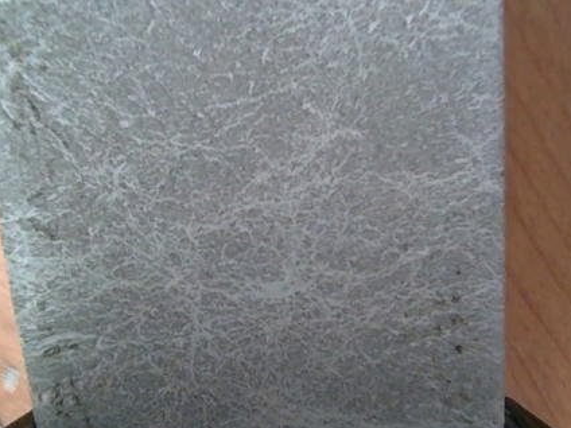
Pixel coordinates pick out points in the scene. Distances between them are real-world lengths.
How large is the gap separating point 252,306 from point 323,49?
0.034 metres

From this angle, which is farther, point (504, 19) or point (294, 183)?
point (504, 19)

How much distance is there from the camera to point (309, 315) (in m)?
0.071

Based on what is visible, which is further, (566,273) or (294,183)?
(566,273)

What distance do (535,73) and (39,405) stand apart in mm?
110

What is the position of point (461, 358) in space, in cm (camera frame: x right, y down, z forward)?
(2.4, 2.0, 7.2)

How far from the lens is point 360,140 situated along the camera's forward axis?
0.066 meters

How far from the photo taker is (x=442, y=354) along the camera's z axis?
0.071 m

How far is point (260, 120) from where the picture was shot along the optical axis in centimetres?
6.6

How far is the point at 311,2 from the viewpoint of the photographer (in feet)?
0.206

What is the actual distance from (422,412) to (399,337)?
0.040ft

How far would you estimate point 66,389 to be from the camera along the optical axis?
2.91 inches

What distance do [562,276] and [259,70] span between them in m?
0.091

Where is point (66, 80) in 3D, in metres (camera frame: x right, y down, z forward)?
(-0.027, -0.017, 0.065)

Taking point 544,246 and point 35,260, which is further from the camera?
point 544,246

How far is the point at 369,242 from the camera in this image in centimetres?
6.9

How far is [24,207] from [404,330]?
0.174 feet

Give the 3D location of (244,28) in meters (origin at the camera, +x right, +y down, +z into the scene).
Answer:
(-0.005, -0.022, 0.064)

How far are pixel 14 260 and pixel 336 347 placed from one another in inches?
1.78

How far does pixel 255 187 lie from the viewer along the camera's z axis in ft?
0.222

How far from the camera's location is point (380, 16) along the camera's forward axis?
63 millimetres
